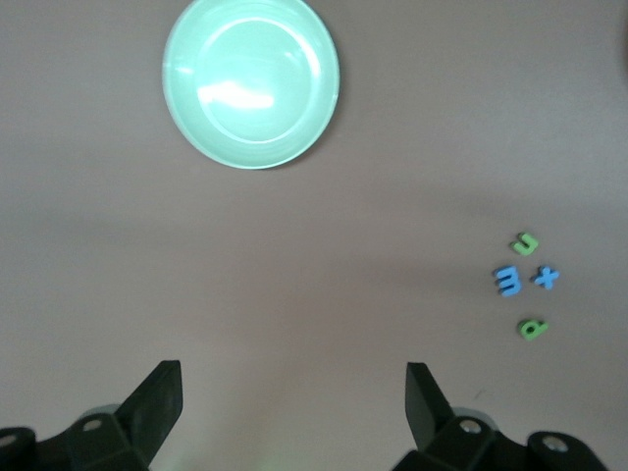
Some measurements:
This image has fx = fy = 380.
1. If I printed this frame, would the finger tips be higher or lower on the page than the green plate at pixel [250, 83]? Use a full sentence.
The finger tips are lower in the frame.
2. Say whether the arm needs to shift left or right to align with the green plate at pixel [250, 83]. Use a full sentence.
For alignment with the green plate, the direction of travel is left.
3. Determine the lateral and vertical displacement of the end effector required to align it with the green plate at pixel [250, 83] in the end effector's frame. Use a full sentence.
Move the gripper 69 mm to the left and 221 mm up.
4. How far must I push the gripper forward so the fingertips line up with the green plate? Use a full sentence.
The forward offset of the green plate from the gripper's fingertips along the tool axis is 305 mm.
